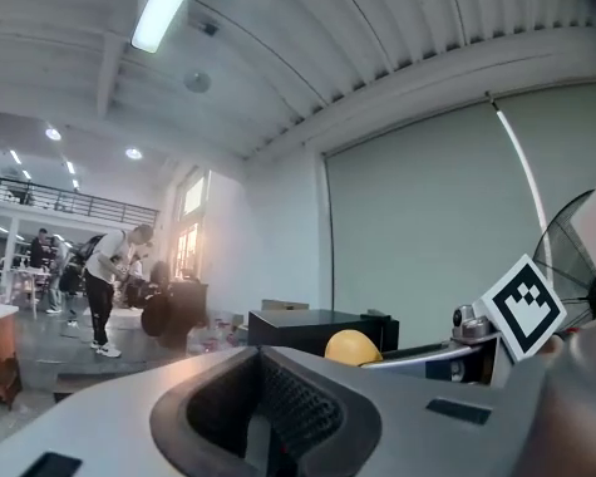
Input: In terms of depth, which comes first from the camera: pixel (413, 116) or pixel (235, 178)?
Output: pixel (413, 116)
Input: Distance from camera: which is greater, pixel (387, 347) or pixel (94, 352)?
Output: pixel (94, 352)
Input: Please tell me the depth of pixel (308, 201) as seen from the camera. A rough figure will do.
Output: roughly 2.1 meters
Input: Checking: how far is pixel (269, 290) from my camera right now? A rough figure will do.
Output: roughly 2.1 meters
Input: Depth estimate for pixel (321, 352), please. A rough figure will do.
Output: roughly 0.5 meters
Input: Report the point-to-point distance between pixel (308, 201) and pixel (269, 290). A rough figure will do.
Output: roughly 1.1 meters
